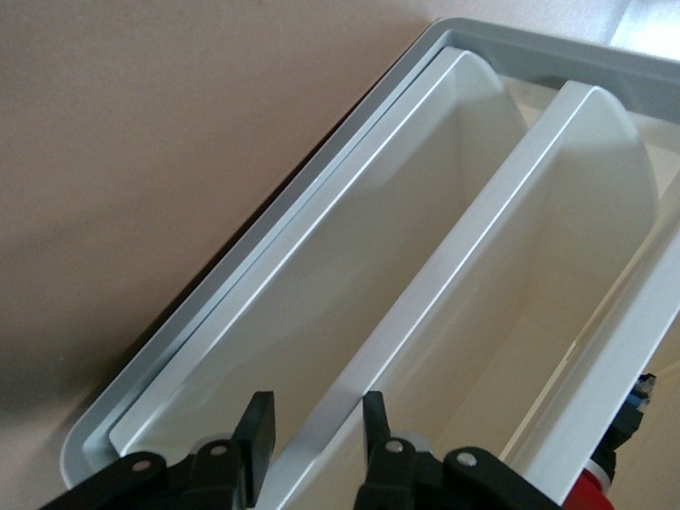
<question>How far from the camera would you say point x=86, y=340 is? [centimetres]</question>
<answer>16.1 centimetres</answer>
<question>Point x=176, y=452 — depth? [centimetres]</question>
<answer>19.3 centimetres</answer>
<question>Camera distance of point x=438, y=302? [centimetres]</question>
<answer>15.7 centimetres</answer>
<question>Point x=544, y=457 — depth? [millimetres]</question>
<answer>123 millimetres</answer>
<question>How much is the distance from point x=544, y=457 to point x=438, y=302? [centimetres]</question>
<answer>6.0 centimetres</answer>
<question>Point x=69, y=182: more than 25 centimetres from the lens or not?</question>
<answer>No</answer>
